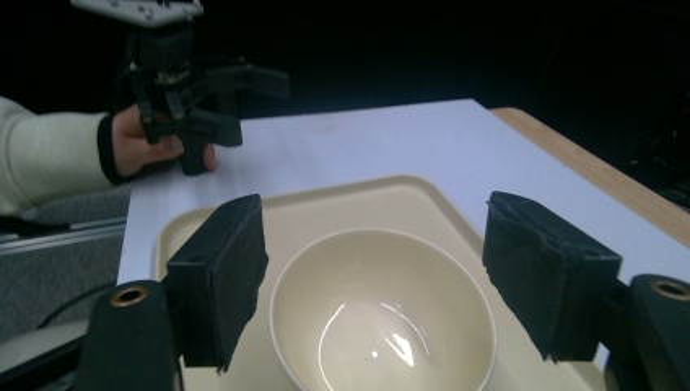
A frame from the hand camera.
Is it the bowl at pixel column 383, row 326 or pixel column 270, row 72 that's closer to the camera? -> bowl at pixel column 383, row 326
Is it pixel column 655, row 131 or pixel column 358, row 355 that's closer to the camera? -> pixel column 358, row 355
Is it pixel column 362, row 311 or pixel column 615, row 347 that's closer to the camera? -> pixel column 615, row 347
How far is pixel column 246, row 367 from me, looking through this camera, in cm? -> 22.5
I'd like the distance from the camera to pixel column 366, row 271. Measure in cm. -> 25.2
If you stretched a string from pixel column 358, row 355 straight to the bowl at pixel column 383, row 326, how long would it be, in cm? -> 2.9
